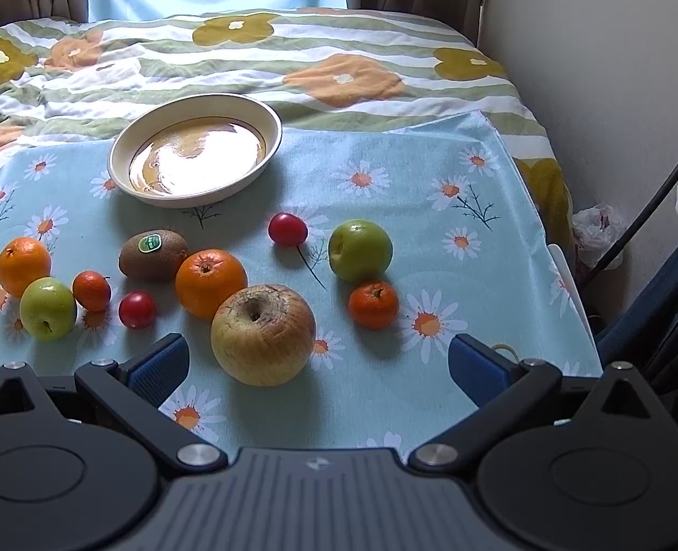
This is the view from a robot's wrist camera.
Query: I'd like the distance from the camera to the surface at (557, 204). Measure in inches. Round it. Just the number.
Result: 27
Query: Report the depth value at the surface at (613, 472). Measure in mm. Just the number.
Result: 48
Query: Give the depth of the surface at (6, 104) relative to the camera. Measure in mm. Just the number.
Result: 826
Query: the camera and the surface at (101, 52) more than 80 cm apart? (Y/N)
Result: Y.
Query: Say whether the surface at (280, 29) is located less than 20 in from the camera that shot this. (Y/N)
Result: N.
